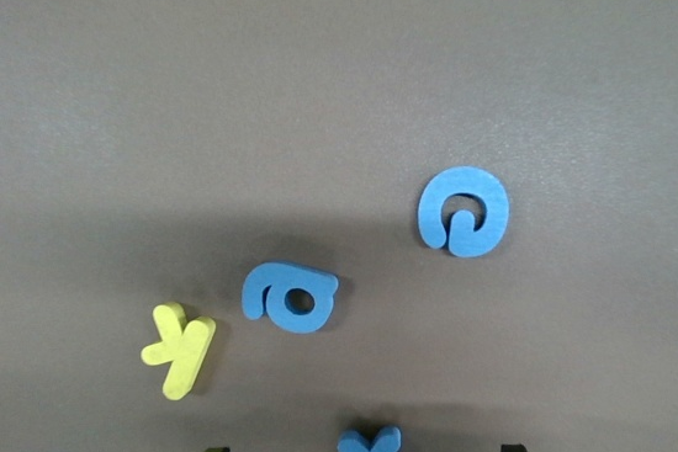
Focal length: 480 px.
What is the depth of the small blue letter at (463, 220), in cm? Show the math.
Physical span ~ 3.1 cm
Edge pixels: (463, 166), (463, 256)
Span in pixels = 256 - 166 = 90 px
Depth = focal length * physical span / span in pixels = 480 * 3.1 / 90 = 16.5 cm
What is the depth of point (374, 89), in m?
0.167
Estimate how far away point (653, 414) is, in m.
0.182
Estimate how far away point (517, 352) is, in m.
0.180
